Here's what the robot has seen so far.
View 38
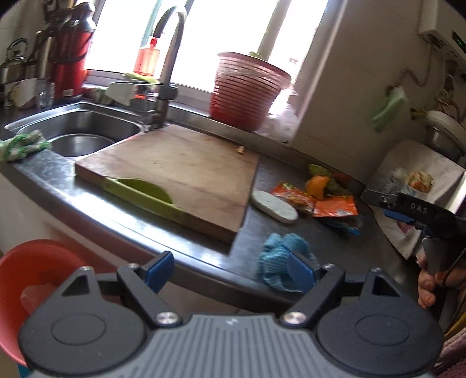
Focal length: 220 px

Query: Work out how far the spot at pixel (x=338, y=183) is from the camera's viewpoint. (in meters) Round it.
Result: 0.54
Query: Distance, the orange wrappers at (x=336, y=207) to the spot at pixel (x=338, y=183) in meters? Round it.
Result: 0.15
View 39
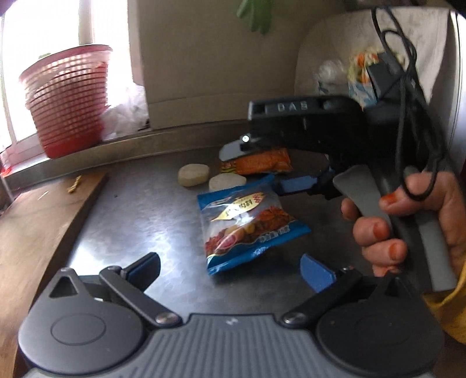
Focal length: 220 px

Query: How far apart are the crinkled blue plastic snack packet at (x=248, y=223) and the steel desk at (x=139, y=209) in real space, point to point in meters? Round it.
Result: 0.15
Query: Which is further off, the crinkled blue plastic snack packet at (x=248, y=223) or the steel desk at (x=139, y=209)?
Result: steel desk
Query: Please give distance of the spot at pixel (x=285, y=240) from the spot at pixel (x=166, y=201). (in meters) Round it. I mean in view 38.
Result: 0.16
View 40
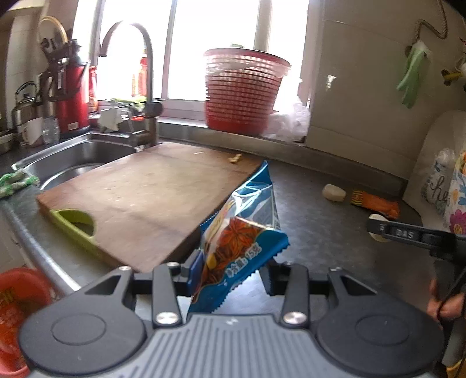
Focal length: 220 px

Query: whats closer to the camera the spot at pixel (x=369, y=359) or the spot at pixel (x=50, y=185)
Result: spot at pixel (x=369, y=359)
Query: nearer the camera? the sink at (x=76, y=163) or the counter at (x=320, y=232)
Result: counter
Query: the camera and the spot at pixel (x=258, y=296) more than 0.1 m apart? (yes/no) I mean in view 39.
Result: yes
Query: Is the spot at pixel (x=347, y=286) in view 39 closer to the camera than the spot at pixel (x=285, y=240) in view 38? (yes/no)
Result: yes
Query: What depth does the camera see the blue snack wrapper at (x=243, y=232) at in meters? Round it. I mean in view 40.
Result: 0.10
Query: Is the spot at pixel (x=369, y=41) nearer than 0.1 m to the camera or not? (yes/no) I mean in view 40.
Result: no
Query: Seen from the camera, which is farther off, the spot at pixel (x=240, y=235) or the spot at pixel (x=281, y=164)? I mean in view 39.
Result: spot at pixel (x=281, y=164)
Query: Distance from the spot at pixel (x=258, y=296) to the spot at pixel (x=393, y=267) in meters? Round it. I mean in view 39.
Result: 0.10
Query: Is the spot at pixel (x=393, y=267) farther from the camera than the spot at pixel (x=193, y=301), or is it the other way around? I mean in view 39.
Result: spot at pixel (x=193, y=301)
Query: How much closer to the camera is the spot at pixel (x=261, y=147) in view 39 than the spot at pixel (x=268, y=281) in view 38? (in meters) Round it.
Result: 0.09
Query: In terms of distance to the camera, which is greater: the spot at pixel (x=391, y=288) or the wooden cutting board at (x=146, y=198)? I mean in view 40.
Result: wooden cutting board at (x=146, y=198)
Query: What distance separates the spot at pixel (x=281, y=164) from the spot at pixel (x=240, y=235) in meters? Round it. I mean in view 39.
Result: 0.17
